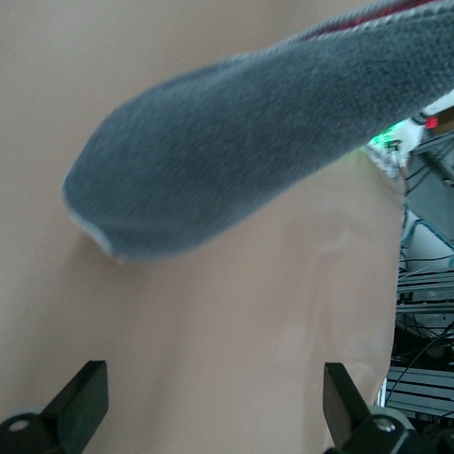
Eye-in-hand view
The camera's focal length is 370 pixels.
Question: Say whether the grey towel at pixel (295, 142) is less than 20 centimeters from the pincer tips. Answer yes or no.
Answer: Yes

